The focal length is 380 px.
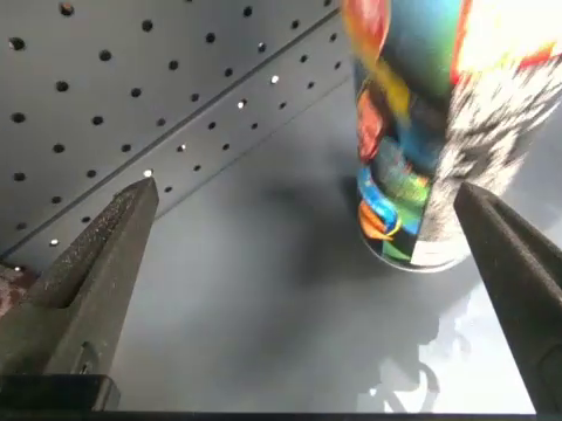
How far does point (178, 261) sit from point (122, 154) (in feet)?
0.25

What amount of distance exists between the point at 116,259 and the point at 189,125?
15.4 cm

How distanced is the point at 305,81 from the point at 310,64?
0.01 metres

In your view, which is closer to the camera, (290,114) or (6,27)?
(6,27)

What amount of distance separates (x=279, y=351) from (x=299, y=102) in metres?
0.16

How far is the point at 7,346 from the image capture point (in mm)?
68

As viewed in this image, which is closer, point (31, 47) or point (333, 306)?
point (31, 47)

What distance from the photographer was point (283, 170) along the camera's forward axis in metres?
0.27

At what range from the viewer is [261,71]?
237 mm

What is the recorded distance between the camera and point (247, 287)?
235mm

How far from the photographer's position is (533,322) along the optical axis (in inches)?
3.37

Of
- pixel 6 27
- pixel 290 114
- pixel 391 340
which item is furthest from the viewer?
pixel 290 114

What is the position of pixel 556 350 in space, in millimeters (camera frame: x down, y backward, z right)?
(28, -78, 55)

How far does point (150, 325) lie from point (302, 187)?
0.423 feet

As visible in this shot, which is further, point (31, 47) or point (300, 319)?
point (300, 319)

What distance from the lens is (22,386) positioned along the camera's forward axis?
2.46 inches

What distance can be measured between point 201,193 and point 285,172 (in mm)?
60

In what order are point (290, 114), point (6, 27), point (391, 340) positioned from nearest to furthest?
point (6, 27), point (391, 340), point (290, 114)

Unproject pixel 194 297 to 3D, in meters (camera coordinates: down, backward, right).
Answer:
(0.053, -0.239, -0.053)

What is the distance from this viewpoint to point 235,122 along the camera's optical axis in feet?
0.83

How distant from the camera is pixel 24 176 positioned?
0.20 m

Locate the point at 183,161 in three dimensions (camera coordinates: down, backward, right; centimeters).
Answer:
(-3.2, -25.0, -6.3)

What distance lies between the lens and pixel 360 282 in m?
0.22
